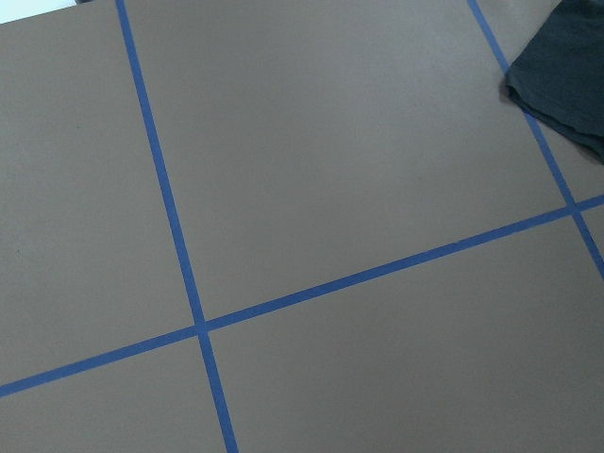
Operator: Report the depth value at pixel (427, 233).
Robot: 17.8 in.
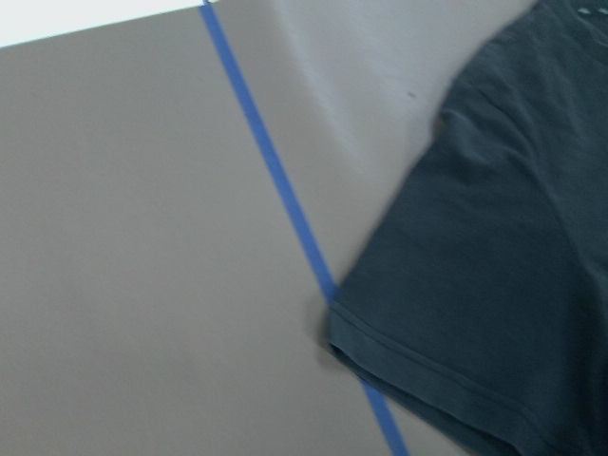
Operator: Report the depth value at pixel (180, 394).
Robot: 9.4 in.
